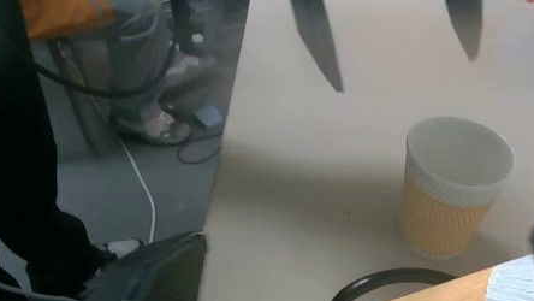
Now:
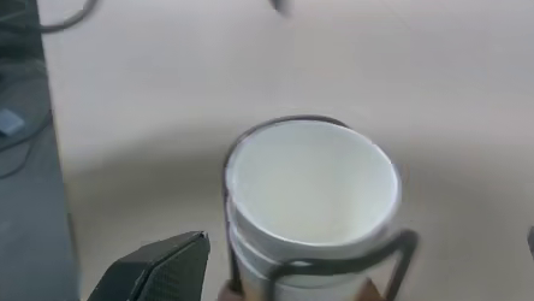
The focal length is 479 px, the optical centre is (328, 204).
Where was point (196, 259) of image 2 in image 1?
on the gripper
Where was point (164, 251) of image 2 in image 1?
on the gripper
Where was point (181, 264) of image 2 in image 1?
on the gripper
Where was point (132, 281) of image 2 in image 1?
on the gripper
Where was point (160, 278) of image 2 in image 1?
on the gripper
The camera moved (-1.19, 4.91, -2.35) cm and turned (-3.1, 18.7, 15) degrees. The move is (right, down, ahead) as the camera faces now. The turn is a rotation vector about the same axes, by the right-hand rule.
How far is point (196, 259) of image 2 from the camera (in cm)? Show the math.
In image 1: it moves with the camera, so can't triangulate
Depth by eye: about 9.3 cm
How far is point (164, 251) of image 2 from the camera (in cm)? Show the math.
In image 1: it moves with the camera, so can't triangulate
Depth by eye: about 8.2 cm
